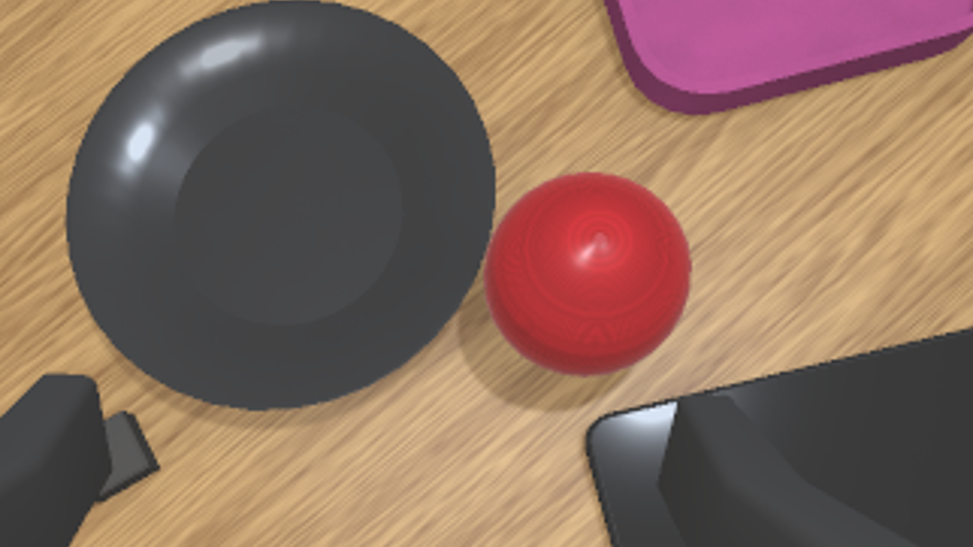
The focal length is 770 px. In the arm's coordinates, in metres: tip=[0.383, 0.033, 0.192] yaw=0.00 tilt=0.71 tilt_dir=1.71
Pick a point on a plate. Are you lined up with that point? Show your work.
Plate: pixel (279, 203)
Spot straight below the gripper: (441, 490)
Error right in the picture ≈ -0.065 m
Error up in the picture ≈ 0.110 m
Picture right, in the arm's axes = (cos(yaw), sin(yaw)) = (cos(0.00), sin(0.00)) = (1.000, 0.000)
Picture up, in the arm's axes = (-sin(yaw), cos(yaw)) = (0.000, 1.000)
Move = error right × picture right + error up × picture up = -0.065 × (1.000, 0.000) + 0.110 × (0.000, 1.000) = (-0.065, 0.110) m
Goal = tip + move = (0.383, 0.033) + (-0.065, 0.110) = (0.318, 0.143) m
Length of the move = √((-0.065)² + 0.110²) = 0.128 m
Lined up (within 0.02 m)? 0.128 ≥ 0.02, so no
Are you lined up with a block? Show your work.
Block: pixel (128, 454)
Spot straight below the gripper: (441, 490)
Error right in the picture ≈ -0.113 m
Error up in the picture ≈ 0.011 m
Picture right, in the arm's axes = (cos(yaw), sin(yaw)) = (cos(0.00), sin(0.00)) = (1.000, 0.000)
Picture up, in the arm's axes = (-sin(yaw), cos(yaw)) = (0.000, 1.000)
Move = error right × picture right + error up × picture up = -0.113 × (1.000, 0.000) + 0.011 × (0.000, 1.000) = (-0.113, 0.011) m
Goal = tip + move = (0.383, 0.033) + (-0.113, 0.011) = (0.270, 0.044) m
Length of the move = √((-0.113)² + 0.011²) = 0.114 m
Lined up (within 0.02 m)? 0.114 ≥ 0.02, so no
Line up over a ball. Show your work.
Ball: pixel (587, 273)
Spot straight below the gripper: (441, 490)
Error right in the picture ≈ 0.044 m
Error up in the picture ≈ 0.060 m
Picture right, in the arm's axes = (cos(yaw), sin(yaw)) = (cos(0.00), sin(0.00)) = (1.000, 0.000)
Picture up, in the arm's axes = (-sin(yaw), cos(yaw)) = (0.000, 1.000)
Move = error right × picture right + error up × picture up = 0.044 × (1.000, 0.000) + 0.060 × (0.000, 1.000) = (0.044, 0.060) m
Goal = tip + move = (0.383, 0.033) + (0.044, 0.060) = (0.427, 0.093) m
Length of the move = √(0.044² + 0.060²) = 0.074 m
Already lined up (within 0.02 m)? 0.074 ≥ 0.02, so no
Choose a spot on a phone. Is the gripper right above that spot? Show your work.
Phone: pixel (877, 445)
Spot straight below the gripper: (441, 490)
Error right in the picture ≈ 0.148 m
Error up in the picture ≈ 0.018 m
Picture right, in the arm's axes = (cos(yaw), sin(yaw)) = (cos(0.00), sin(0.00)) = (1.000, 0.000)
Picture up, in the arm's axes = (-sin(yaw), cos(yaw)) = (0.000, 1.000)
Move = error right × picture right + error up × picture up = 0.148 × (1.000, 0.000) + 0.018 × (0.000, 1.000) = (0.148, 0.018) m
Goal = tip + move = (0.383, 0.033) + (0.148, 0.018) = (0.531, 0.051) m
Length of the move = √(0.148² + 0.018²) = 0.149 m
Lined up (within 0.02 m)? 0.149 ≥ 0.02, so no
